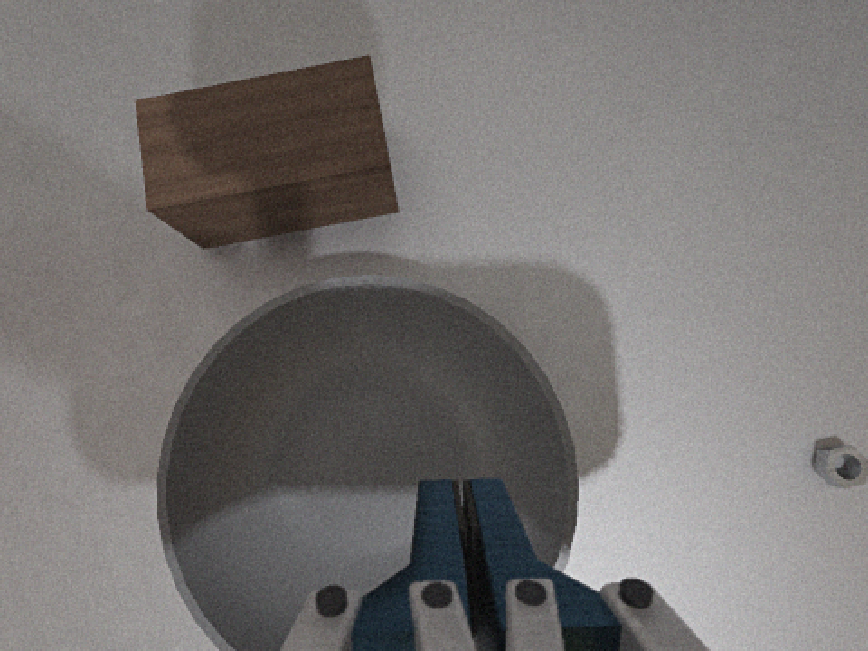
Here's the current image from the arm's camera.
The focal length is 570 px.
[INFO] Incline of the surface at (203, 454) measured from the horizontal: 56°
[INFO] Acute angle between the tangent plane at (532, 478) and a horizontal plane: 51°
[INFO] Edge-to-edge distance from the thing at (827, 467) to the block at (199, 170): 17 cm
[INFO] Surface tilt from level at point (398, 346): 39°
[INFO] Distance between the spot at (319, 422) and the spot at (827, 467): 17 cm
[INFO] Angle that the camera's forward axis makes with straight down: 8°
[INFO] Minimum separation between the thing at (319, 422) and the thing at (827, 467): 9 cm
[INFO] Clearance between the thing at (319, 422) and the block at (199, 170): 3 cm
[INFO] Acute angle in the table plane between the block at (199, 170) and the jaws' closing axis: 9°
